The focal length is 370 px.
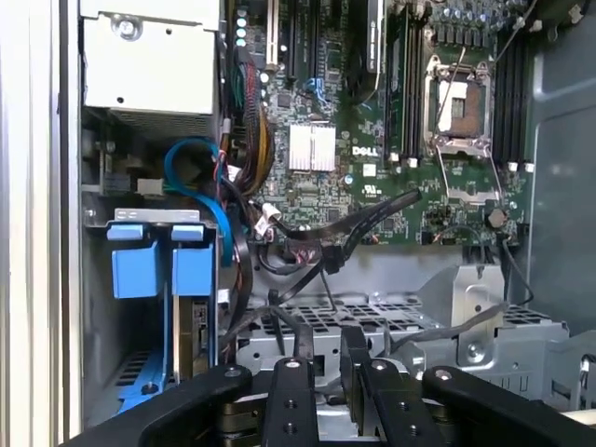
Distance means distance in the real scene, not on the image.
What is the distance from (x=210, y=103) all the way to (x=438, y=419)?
0.561 ft

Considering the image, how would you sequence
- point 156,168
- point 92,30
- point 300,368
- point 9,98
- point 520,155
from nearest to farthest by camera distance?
point 300,368 → point 92,30 → point 156,168 → point 9,98 → point 520,155

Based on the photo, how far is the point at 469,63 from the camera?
0.38 metres

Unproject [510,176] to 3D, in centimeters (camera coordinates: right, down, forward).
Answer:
(23.2, -5.6, 39.9)

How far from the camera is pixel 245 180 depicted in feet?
0.92

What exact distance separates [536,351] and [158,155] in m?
0.36

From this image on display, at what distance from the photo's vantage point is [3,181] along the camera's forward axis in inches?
12.50

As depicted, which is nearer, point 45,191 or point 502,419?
point 502,419

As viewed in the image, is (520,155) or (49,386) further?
(520,155)

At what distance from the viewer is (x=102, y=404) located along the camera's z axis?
0.21 m

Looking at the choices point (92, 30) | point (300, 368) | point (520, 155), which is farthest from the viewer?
point (520, 155)

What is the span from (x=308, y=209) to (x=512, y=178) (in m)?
0.23

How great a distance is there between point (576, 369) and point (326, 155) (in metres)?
0.28

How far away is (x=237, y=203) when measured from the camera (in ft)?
0.87

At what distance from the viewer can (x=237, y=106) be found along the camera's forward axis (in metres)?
0.32

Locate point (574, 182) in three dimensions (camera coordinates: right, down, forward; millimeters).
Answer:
(270, -45, 357)

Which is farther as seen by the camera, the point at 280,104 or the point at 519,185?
the point at 519,185

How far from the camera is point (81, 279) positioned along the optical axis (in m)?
0.19

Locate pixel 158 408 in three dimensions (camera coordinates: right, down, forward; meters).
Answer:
(-0.036, 0.046, 0.093)

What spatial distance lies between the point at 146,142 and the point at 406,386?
0.23m

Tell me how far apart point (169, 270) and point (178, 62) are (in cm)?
12.0

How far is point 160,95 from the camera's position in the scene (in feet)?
0.61

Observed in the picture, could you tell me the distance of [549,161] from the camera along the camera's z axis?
1.253ft
